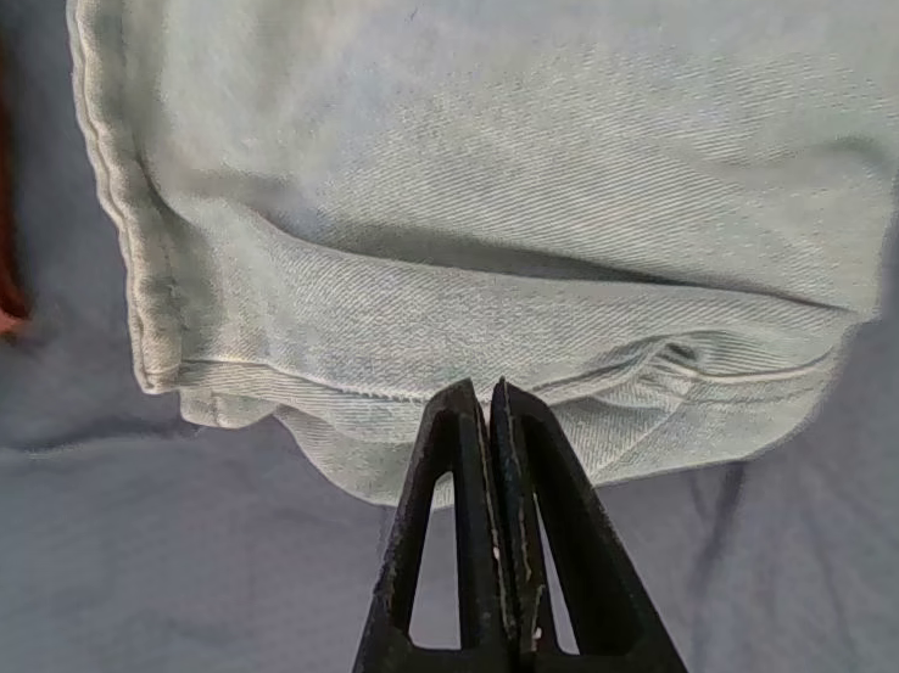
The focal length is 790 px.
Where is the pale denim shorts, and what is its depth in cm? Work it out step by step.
Pixel: (530, 179)
Edge pixels: (121, 238), (884, 238)
Apparent size = 884 − 121 = 763 px
Real size ≈ 24.5 cm
Depth = focal length × real size ÷ apparent size = 790 × 24.5 ÷ 763 = 25.4 cm
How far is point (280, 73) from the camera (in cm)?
25.9
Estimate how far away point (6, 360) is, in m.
0.380
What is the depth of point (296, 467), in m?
0.347
